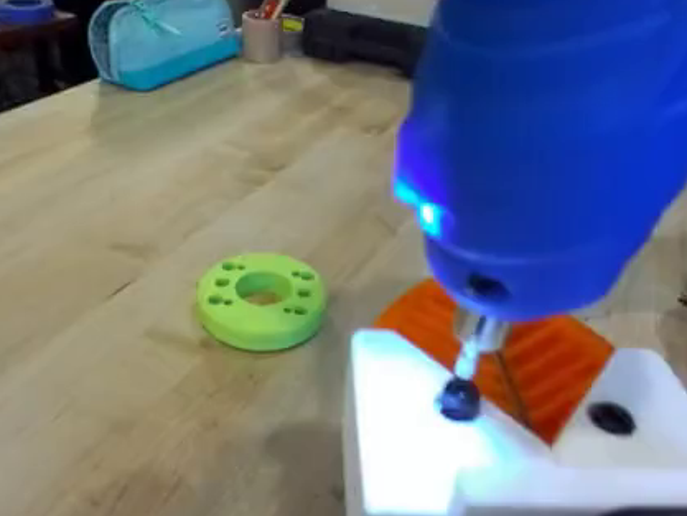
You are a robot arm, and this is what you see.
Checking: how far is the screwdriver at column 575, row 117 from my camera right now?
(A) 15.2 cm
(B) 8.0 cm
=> B
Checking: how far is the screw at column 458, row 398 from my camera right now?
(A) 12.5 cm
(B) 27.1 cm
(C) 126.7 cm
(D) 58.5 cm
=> A
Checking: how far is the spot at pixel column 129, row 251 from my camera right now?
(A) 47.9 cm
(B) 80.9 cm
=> A
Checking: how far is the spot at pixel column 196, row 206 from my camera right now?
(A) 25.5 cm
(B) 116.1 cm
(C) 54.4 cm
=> C
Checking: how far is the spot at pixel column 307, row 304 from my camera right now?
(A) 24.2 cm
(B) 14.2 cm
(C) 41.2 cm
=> C
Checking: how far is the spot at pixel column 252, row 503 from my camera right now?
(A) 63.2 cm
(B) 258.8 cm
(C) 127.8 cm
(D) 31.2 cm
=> D
